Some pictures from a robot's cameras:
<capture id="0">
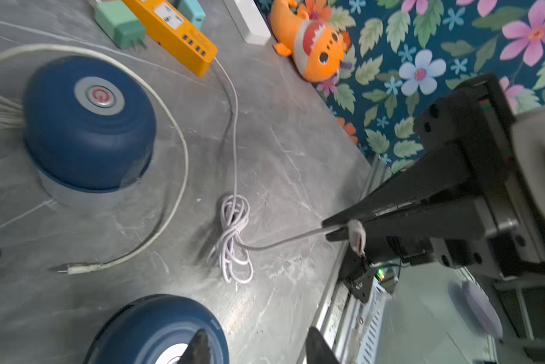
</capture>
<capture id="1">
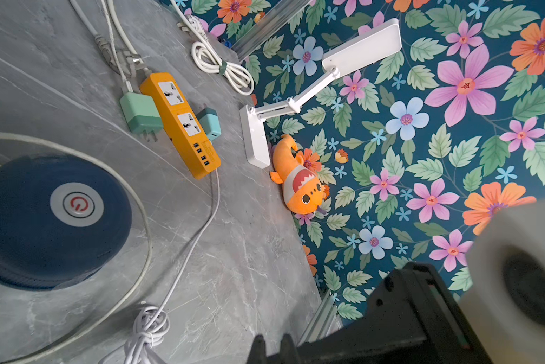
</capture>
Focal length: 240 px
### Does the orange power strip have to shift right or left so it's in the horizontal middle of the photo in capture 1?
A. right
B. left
A. right

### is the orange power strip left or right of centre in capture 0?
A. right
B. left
B. left

